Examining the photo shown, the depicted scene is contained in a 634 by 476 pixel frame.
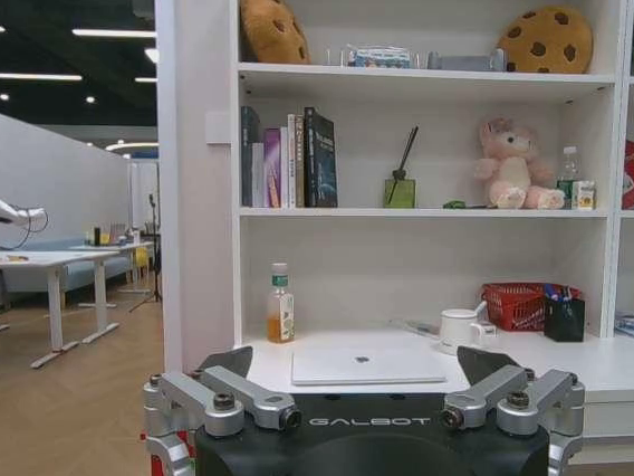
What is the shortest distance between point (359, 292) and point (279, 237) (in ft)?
0.982

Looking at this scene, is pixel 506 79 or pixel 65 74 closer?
pixel 506 79

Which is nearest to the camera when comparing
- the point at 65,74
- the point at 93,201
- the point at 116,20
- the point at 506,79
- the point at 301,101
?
the point at 506,79

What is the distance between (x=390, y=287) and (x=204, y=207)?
615 millimetres

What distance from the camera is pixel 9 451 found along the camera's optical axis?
2.035 metres

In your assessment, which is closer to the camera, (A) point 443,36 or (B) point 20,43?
(A) point 443,36

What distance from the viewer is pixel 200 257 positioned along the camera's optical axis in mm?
1338

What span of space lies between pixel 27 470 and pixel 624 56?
8.588 ft

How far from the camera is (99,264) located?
12.541ft

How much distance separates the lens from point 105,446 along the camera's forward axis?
2.057 m

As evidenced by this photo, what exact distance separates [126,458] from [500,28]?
2.239 meters

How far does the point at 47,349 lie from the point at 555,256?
371.5 cm

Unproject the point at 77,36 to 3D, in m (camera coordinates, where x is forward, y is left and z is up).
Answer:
(6.628, 3.495, 2.941)

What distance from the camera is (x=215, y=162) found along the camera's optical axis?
1326 mm

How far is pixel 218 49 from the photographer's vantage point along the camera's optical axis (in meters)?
1.311

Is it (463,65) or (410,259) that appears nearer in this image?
(463,65)

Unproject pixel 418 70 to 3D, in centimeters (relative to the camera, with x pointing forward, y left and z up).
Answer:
(108.6, -24.9, 41.0)

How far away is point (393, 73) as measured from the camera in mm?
1084

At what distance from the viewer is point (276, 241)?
52.70 inches

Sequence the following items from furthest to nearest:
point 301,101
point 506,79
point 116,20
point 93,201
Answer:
1. point 116,20
2. point 93,201
3. point 301,101
4. point 506,79

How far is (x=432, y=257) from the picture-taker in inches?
53.56

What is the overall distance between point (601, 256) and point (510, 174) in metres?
0.327

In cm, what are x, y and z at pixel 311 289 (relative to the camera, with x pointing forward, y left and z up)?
(135.1, 1.4, -16.1)
